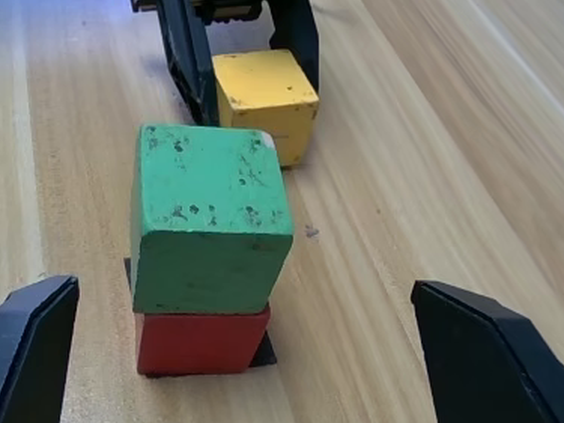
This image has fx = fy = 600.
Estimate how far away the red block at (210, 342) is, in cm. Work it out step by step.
Real size ≈ 4.1 cm
Endpoints: (139, 347), (262, 339)
Size in the image = √((262 − 139)² + (347 − 339)²) = 123 px
Depth = focal length × real size ÷ size in the image = 600 × 4.1 ÷ 123 = 20.0 cm
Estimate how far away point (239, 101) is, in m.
0.252
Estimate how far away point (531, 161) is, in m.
0.320
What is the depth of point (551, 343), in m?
0.248
